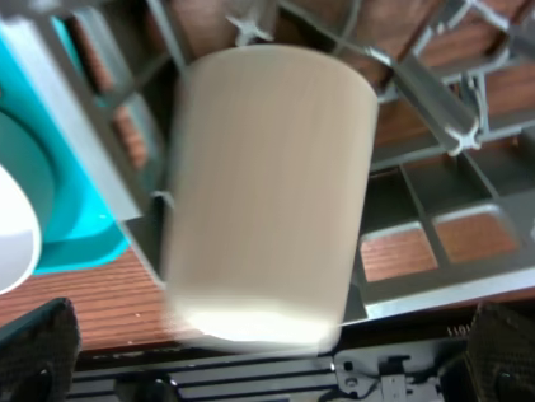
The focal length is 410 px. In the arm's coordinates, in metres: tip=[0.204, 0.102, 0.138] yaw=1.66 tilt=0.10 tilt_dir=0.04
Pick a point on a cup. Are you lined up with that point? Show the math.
Cup: at (270, 186)
Spot straight below the gripper: (272, 250)
Error right in the picture ≈ -0.001 m
Error up in the picture ≈ 0.012 m
Picture right, in the arm's axes = (cos(yaw), sin(yaw)) = (cos(1.66), sin(1.66)) = (-0.089, 0.996)
Picture up, in the arm's axes = (-sin(yaw), cos(yaw)) = (-0.996, -0.089)
Move = error right × picture right + error up × picture up = -0.001 × (-0.089, 0.996) + 0.012 × (-0.996, -0.089) = (-0.012, -0.002) m
Goal = tip + move = (0.204, 0.102) + (-0.012, -0.002) = (0.192, 0.100) m
Distance to move = √((-0.012)² + (-0.002)²) = 0.012 m
Lined up (within 0.02 m)? 0.012 < 0.02, so yes
